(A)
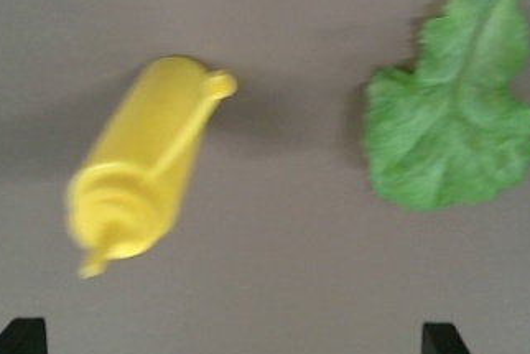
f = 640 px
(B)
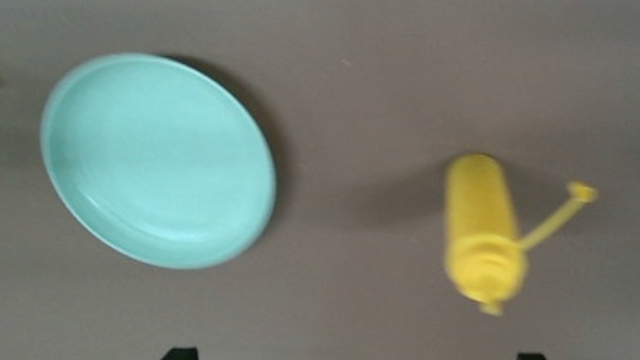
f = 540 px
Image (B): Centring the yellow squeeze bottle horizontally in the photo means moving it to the left.
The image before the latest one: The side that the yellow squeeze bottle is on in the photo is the left.
